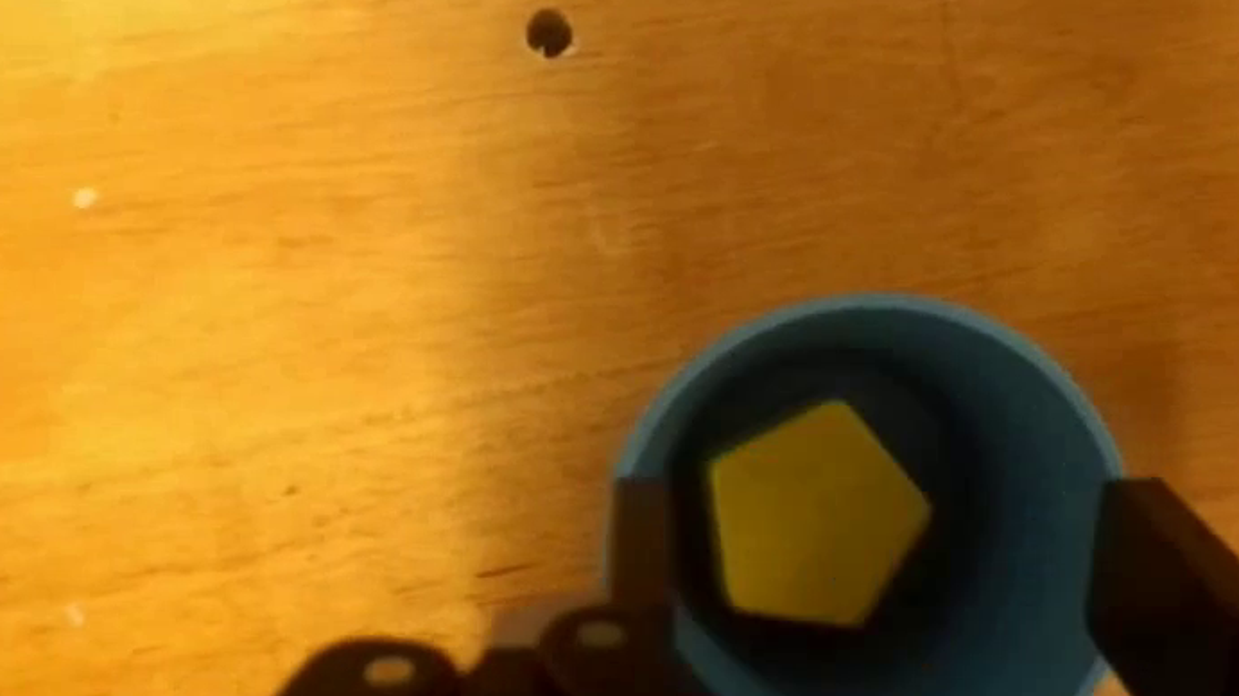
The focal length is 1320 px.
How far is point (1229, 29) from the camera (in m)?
0.276
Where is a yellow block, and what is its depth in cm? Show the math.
Location: (814, 517)
Endpoints: (738, 443), (872, 605)
Apparent size = √((872 - 738)² + (605 - 443)²) = 210 px
Physical size ≈ 3.9 cm
Depth = focal length × physical size / apparent size = 1320 × 3.9 / 210 = 24.5 cm
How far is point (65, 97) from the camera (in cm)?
28.7
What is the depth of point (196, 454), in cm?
29.3
